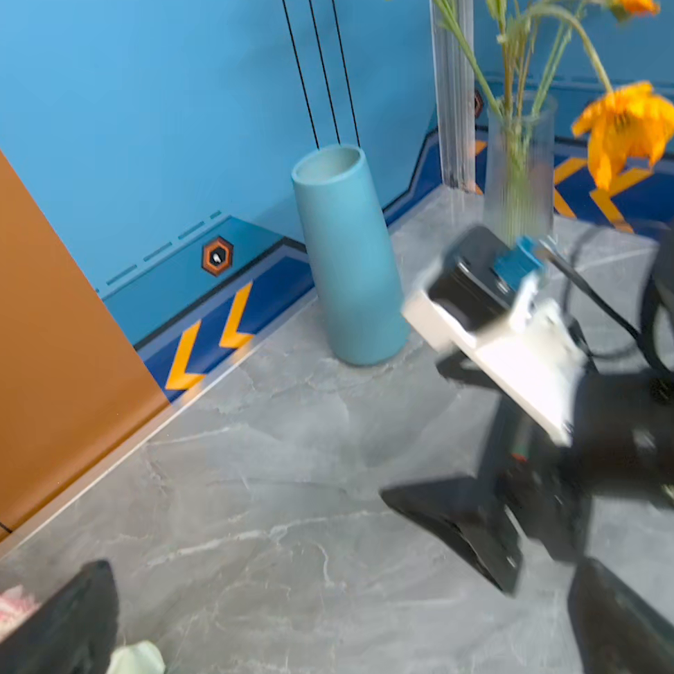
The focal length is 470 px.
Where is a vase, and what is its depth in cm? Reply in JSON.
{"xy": [349, 249], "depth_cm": 44.4}
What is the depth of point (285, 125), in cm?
57.4
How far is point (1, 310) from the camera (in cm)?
42.9
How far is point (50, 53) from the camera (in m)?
0.390
